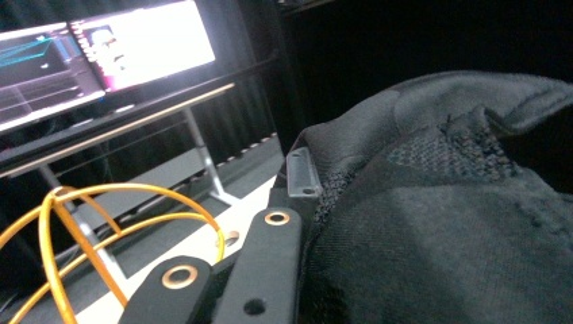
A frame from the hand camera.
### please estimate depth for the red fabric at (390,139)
Red fabric not found

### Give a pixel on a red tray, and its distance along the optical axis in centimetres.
Not found

